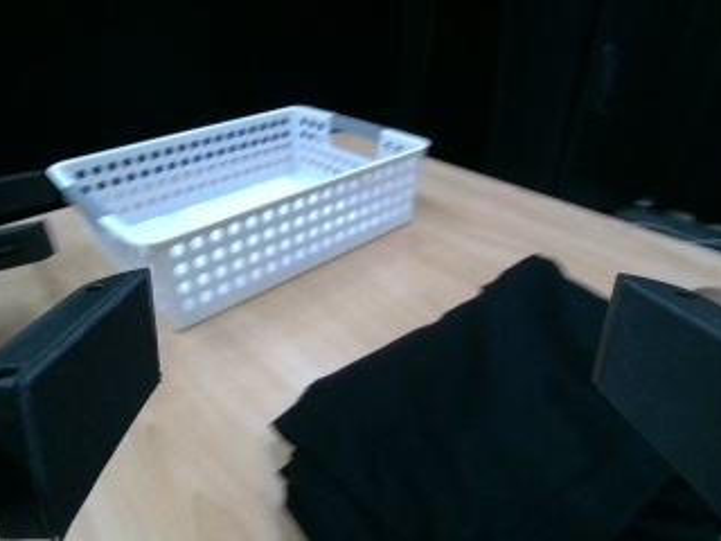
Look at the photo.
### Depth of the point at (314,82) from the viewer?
1426 mm

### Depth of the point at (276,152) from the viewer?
588 mm

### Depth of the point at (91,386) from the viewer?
70 mm

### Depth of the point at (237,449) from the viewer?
269 mm

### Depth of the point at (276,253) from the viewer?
385 mm

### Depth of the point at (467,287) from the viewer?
412 mm

